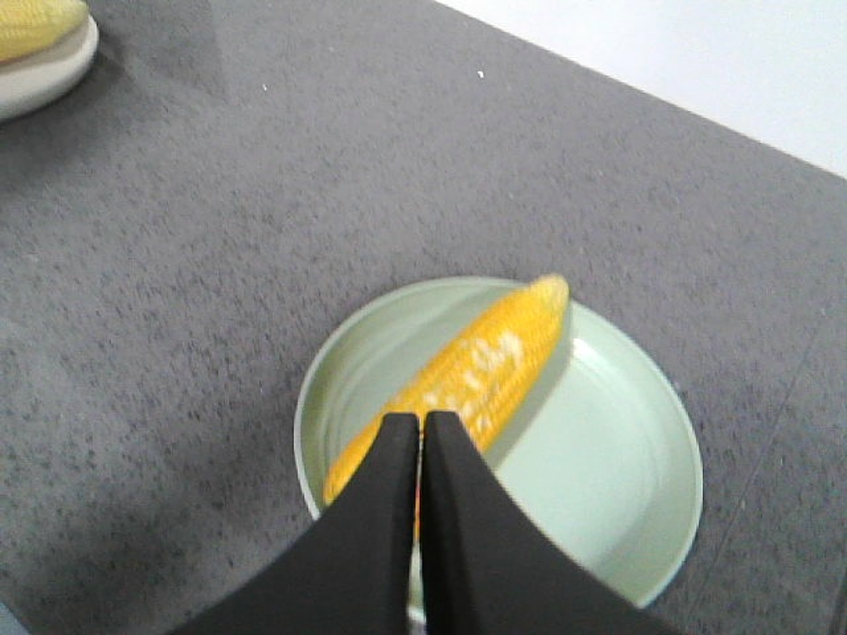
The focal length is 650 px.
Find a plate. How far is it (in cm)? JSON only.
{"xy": [596, 457], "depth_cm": 34.1}
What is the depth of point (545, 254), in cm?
44.8
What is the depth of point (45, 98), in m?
0.479
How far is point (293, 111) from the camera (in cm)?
52.6
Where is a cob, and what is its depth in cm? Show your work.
Location: (483, 373)
Endpoints: (422, 368), (492, 440)
Span in the image = √((492 − 422)² + (440 − 368)²) = 100 px
Physical span ≈ 4.7 cm
Depth = focal length × physical span / span in the image = 650 × 4.7 / 100 = 30.6 cm
